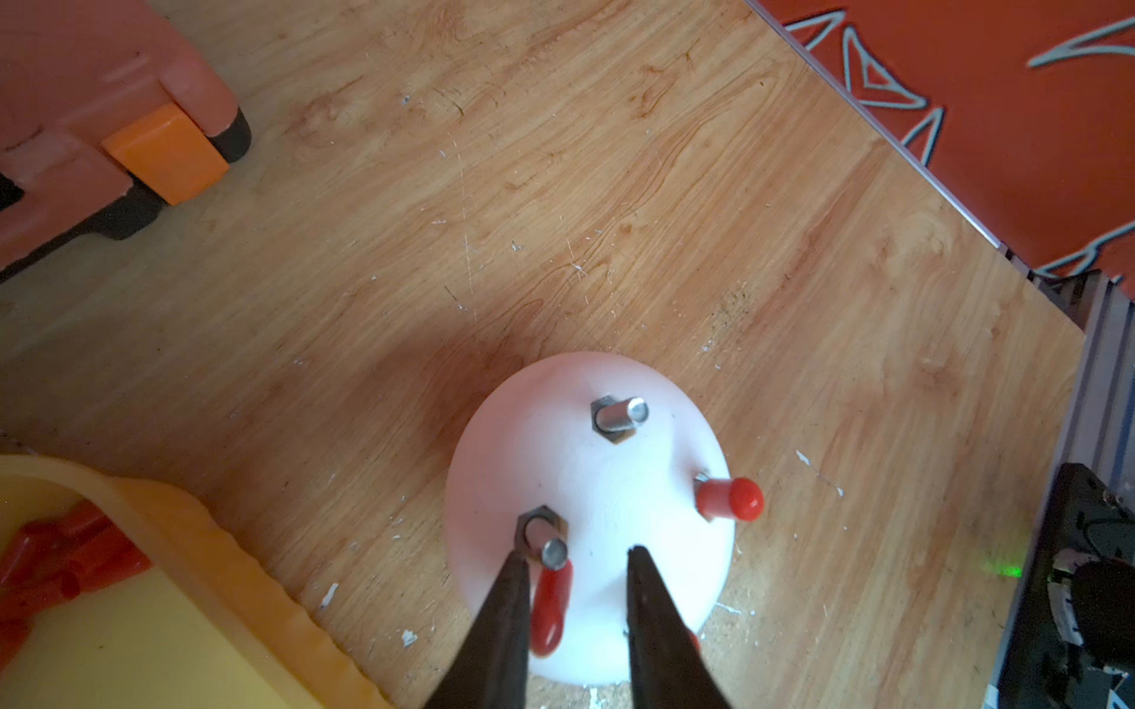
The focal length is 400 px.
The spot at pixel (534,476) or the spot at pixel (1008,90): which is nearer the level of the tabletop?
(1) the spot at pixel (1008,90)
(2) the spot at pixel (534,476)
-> 1
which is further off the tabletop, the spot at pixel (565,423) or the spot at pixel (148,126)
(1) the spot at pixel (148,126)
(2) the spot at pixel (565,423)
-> 2
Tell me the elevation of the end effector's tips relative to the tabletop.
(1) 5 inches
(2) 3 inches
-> 1
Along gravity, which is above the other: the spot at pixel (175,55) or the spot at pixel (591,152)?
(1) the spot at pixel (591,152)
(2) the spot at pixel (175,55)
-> 2
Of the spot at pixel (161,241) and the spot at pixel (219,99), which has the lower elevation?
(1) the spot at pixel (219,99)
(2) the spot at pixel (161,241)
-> 2
